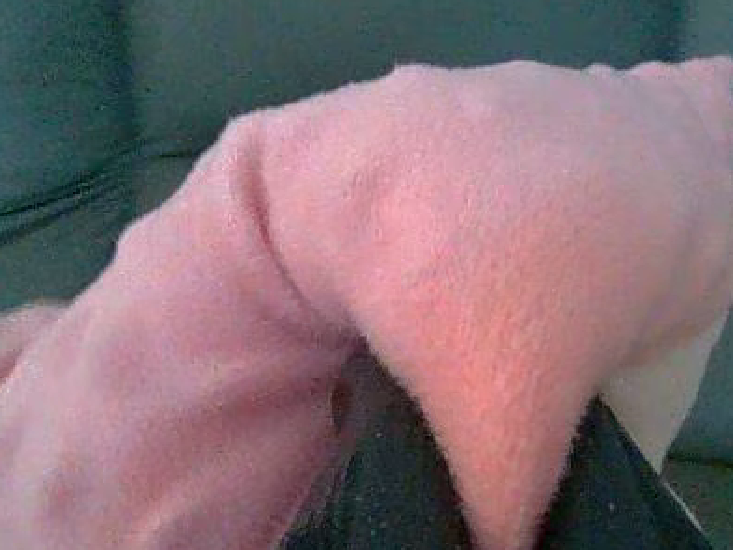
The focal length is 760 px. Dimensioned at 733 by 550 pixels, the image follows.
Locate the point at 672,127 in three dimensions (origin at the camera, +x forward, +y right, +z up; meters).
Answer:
(0.103, 0.042, 0.020)

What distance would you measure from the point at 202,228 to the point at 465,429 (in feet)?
0.181

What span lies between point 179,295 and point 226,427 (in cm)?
2.0

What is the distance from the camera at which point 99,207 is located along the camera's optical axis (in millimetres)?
805

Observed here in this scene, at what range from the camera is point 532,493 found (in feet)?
0.211

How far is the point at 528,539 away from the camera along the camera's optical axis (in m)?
0.064

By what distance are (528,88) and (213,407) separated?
58mm

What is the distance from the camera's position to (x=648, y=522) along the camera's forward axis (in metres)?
0.061

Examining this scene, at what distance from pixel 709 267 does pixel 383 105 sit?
0.047 metres

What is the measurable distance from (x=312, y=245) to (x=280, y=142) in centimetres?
1.9

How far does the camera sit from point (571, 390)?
68mm

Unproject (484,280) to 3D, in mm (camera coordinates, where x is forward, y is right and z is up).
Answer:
(71, 11, -1)

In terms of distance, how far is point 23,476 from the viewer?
103 mm

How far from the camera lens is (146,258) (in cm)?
11.3

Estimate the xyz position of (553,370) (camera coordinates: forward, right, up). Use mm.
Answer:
(68, 17, -9)

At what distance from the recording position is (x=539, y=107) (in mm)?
89

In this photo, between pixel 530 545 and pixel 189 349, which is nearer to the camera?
pixel 530 545

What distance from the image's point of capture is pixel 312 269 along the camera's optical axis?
94 millimetres

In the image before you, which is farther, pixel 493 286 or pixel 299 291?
pixel 299 291
